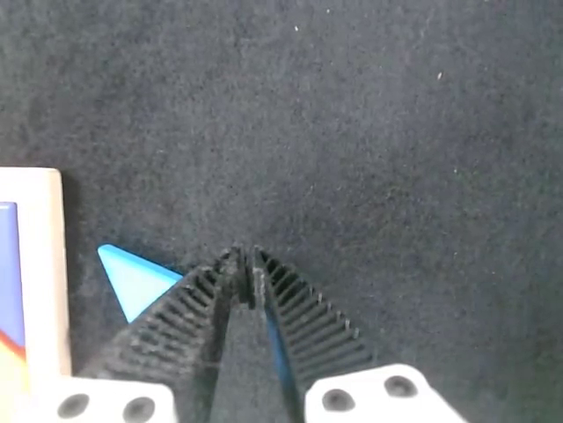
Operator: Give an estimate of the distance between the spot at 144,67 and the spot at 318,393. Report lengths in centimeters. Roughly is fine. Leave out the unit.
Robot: 11
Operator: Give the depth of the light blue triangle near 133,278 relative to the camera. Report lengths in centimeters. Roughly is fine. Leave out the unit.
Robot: 13
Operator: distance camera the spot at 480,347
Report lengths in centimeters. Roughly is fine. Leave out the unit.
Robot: 14
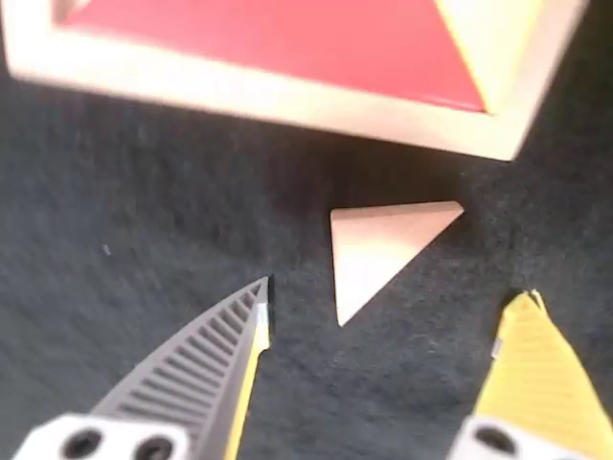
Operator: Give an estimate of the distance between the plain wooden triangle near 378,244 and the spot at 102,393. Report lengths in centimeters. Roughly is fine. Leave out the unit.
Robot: 11
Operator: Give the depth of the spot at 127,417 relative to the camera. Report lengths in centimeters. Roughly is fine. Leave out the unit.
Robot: 8
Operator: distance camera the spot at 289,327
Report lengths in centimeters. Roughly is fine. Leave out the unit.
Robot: 14
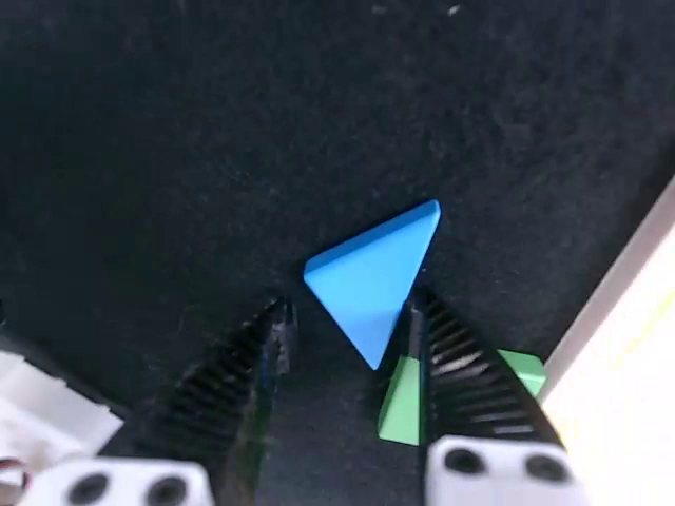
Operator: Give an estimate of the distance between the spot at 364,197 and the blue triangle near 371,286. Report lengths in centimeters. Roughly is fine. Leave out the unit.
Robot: 2
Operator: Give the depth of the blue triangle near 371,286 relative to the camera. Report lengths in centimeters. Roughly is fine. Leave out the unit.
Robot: 12
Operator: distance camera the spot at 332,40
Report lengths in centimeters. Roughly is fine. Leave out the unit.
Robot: 9
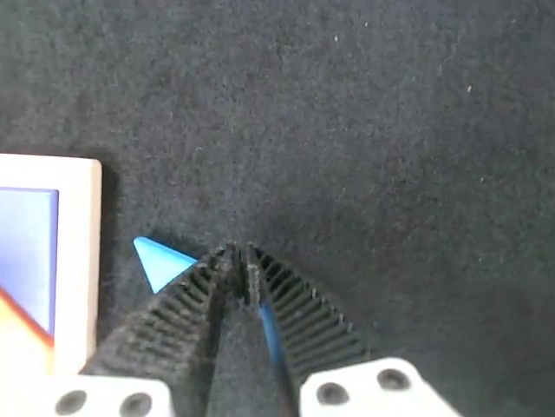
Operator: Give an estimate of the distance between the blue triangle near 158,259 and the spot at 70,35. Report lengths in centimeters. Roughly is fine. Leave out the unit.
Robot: 8
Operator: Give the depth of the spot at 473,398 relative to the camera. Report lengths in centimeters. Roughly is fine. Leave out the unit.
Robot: 14
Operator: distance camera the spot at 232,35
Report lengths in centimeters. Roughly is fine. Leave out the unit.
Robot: 13
